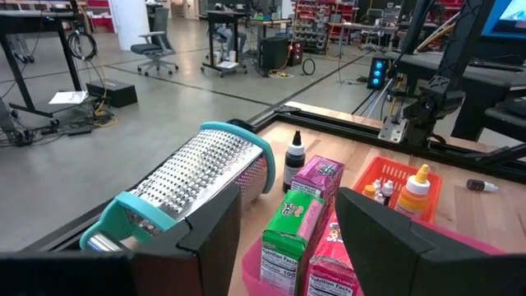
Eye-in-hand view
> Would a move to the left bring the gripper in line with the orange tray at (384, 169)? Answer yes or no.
No
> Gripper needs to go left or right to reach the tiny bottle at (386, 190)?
Right
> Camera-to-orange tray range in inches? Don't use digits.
Nineteen inches
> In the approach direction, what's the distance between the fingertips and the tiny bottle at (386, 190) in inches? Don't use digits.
Twelve inches
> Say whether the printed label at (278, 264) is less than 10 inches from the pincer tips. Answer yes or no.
Yes
